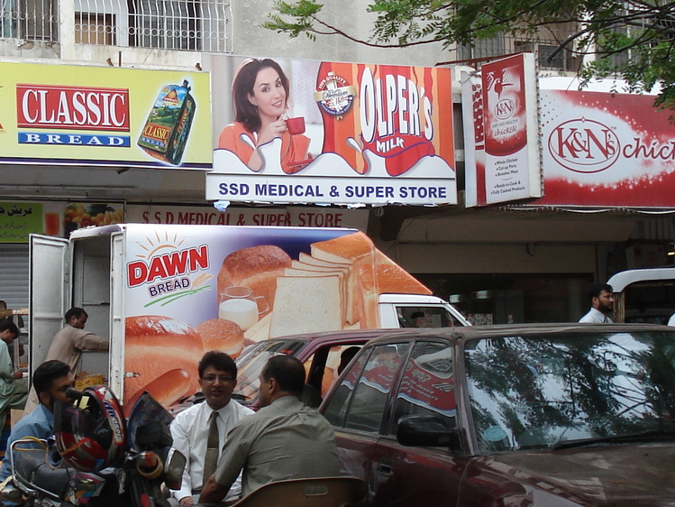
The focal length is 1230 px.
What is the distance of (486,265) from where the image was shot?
20.2 metres

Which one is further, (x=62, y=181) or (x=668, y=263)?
(x=668, y=263)

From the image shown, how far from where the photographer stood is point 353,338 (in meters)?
9.75

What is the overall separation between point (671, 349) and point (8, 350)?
7.89 metres

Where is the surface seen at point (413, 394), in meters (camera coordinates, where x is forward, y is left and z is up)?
(6.09, -0.37, -0.69)

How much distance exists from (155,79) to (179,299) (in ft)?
13.9

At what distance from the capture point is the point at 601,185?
702 inches

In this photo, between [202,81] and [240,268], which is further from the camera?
[202,81]

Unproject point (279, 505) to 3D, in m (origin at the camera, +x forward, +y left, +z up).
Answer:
(5.32, 0.25, -1.10)

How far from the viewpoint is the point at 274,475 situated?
548 cm

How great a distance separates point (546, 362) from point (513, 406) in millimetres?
334

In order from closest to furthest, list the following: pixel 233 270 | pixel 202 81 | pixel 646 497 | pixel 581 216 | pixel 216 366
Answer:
pixel 646 497 → pixel 216 366 → pixel 233 270 → pixel 202 81 → pixel 581 216

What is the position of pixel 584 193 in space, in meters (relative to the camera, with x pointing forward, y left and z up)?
(17.69, -3.41, 0.83)

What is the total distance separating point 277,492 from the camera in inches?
209

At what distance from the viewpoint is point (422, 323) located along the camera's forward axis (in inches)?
482

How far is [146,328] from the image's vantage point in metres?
11.6

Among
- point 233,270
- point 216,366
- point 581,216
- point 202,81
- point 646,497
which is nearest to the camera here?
point 646,497

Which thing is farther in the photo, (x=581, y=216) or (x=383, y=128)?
(x=581, y=216)

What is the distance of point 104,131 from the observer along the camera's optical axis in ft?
48.4

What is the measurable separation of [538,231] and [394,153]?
4.55 metres

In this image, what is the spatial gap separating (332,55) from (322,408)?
12136 mm

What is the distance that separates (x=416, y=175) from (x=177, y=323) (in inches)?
231

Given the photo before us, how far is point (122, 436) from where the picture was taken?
548cm
